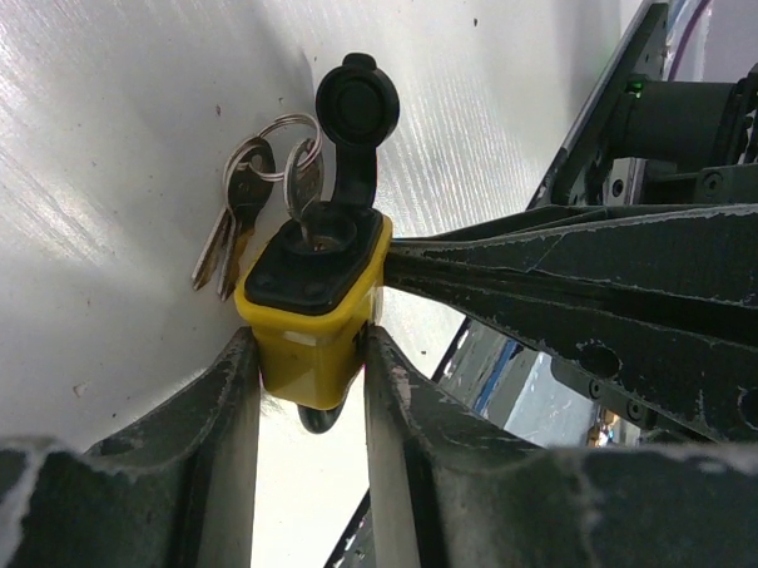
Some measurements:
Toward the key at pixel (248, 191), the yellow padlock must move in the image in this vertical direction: up.
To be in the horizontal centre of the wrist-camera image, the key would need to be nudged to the right.
